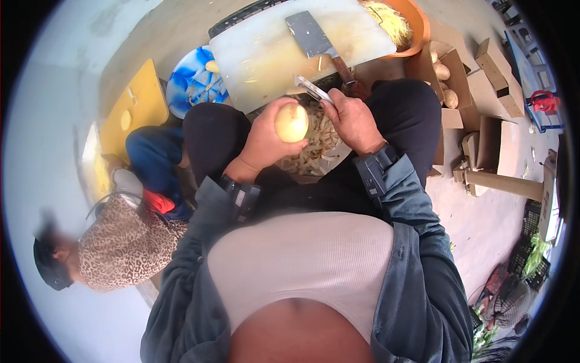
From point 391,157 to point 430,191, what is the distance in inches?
28.24

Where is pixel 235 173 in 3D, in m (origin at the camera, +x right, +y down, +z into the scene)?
(-0.088, -0.005, 0.307)

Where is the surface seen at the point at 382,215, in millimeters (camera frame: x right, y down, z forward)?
(165, 68, 288)

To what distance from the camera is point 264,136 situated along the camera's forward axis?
11.70 inches

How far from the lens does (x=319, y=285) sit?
0.154 metres

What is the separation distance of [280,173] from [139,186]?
41.8 cm

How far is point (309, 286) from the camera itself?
0.155 meters

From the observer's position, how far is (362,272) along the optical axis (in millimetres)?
153

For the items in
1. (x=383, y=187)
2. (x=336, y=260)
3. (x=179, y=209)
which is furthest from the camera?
(x=179, y=209)

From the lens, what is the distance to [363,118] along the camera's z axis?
27.2 cm

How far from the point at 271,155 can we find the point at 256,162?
2.8cm

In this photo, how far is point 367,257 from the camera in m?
0.164

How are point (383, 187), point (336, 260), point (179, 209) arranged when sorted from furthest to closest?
point (179, 209)
point (383, 187)
point (336, 260)

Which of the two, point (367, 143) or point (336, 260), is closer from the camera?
point (336, 260)

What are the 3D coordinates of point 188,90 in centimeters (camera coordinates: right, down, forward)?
(-52.3, -45.7, 81.0)

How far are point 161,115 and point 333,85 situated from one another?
0.675 meters

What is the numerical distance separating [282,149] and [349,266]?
0.209 metres

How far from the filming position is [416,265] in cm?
15.5

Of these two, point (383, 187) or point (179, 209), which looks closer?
point (383, 187)

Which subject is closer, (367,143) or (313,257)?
(313,257)

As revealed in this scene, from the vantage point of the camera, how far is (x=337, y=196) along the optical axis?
304 mm

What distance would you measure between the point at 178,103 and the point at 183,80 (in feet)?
0.488

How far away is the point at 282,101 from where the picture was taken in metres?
0.296
